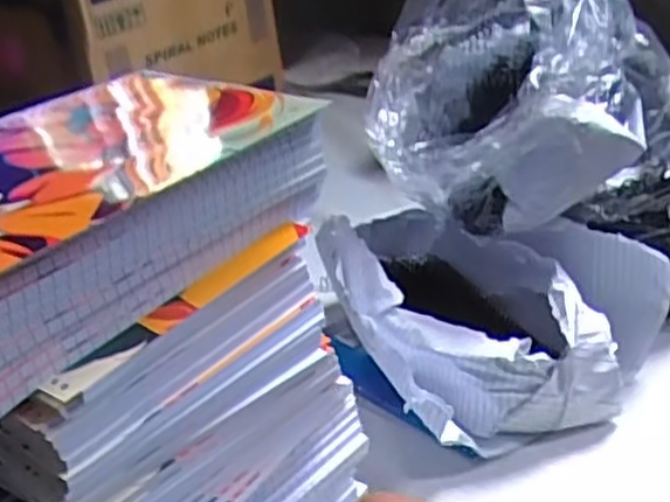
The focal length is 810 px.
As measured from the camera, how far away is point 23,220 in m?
0.29

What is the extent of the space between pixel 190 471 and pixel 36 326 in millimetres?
103

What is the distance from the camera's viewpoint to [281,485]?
1.423ft

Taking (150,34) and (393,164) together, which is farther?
(150,34)

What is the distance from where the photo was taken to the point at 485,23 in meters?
0.63

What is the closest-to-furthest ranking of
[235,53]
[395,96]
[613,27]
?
1. [613,27]
2. [395,96]
3. [235,53]

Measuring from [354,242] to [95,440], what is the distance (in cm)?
35.1

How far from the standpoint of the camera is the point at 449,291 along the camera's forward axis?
70.8cm

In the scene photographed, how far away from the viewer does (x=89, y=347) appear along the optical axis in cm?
31.9

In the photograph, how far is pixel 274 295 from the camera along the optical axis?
38.0 centimetres

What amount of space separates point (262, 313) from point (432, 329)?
230 mm

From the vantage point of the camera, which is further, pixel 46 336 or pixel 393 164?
pixel 393 164

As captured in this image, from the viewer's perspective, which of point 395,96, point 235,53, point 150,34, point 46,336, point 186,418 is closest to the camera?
point 46,336

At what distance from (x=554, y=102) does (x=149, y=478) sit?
35.2cm

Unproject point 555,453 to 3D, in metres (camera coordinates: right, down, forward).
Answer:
(0.149, 0.137, 0.547)

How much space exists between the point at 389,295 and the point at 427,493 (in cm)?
14.1

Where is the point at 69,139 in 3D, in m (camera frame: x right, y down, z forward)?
(-0.122, -0.051, 0.368)

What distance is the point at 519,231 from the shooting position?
1.951ft

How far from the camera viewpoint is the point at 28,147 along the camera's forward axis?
0.37m

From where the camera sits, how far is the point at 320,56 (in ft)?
4.02

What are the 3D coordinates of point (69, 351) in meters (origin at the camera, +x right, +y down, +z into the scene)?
(-0.103, 0.039, 0.311)

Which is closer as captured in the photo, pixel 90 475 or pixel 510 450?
pixel 90 475

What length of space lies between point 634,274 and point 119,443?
1.323 ft
